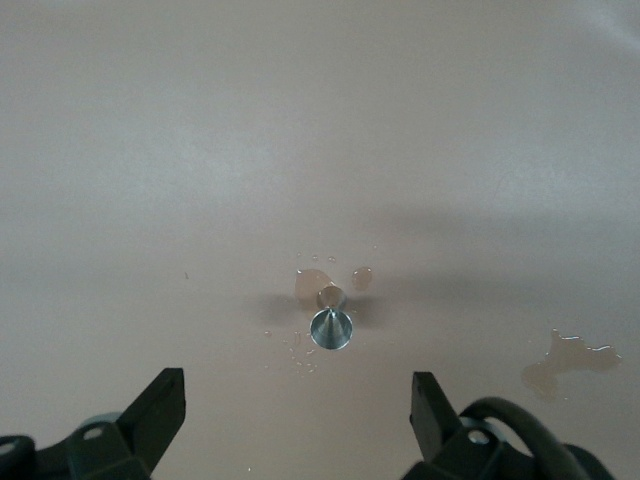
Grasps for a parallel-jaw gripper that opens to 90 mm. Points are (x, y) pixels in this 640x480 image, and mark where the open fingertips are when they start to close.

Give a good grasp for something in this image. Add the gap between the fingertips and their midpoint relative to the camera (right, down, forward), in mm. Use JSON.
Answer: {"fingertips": [[302, 324], [359, 322]], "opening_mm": 68, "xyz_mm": [10, 95, 464]}

